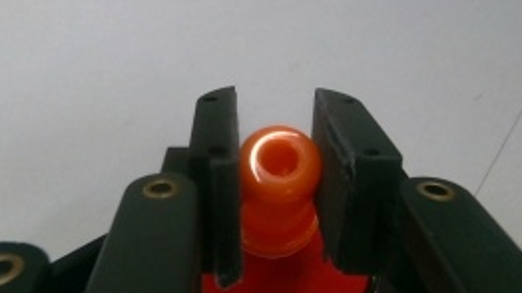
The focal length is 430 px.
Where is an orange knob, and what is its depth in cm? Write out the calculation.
Position in the image: (277, 160)
Edges: (279, 126), (279, 256)
Span in the image = 256 - 126 = 130 px
Real span: about 3.1 cm
Depth = focal length * real span / span in the image = 430 * 3.1 / 130 = 10.3 cm
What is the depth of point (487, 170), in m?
0.16
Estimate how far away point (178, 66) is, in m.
0.18
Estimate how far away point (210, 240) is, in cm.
8.1
